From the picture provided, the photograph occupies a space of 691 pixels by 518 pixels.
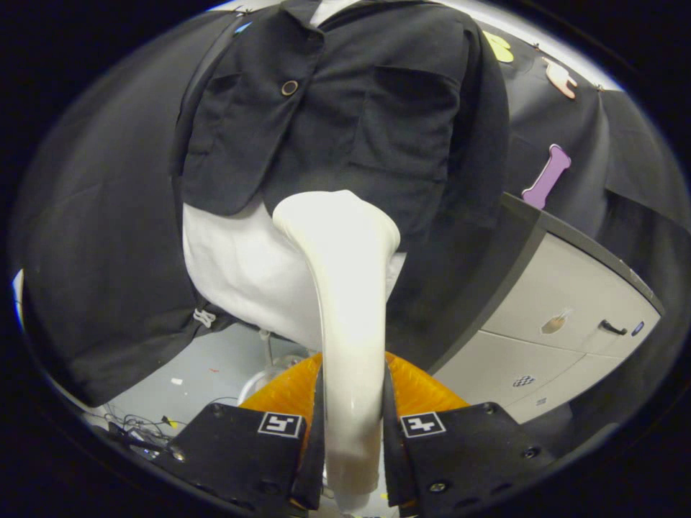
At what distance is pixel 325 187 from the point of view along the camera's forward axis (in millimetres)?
235

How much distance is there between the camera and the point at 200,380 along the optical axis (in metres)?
0.57

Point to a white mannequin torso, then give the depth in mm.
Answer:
[236,265], 301 mm

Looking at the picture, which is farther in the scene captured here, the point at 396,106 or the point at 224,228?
the point at 224,228

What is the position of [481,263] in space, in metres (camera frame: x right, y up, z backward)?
(0.162, -0.006, -0.243)

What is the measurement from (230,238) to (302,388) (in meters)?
0.26

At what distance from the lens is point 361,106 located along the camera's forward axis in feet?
0.63

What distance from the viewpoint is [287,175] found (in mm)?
239

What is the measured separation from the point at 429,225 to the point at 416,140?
4.22 inches

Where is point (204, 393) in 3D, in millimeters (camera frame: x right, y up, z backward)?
(-478, -504, -527)

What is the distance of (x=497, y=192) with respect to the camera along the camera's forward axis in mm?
208

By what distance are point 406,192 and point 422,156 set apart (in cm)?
4.7

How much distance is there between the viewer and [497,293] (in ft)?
0.71

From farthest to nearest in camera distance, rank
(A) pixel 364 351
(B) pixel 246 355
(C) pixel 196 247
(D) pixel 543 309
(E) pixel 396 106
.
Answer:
(B) pixel 246 355, (C) pixel 196 247, (D) pixel 543 309, (E) pixel 396 106, (A) pixel 364 351

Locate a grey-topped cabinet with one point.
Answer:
(567, 302)

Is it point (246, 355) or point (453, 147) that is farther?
point (246, 355)

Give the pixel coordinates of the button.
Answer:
(288, 88)

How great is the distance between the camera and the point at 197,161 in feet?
0.81

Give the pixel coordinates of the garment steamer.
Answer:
[348, 288]

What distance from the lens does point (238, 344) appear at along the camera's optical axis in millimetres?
804

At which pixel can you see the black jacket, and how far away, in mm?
(351,123), 204 mm

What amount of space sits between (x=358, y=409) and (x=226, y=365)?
0.83m
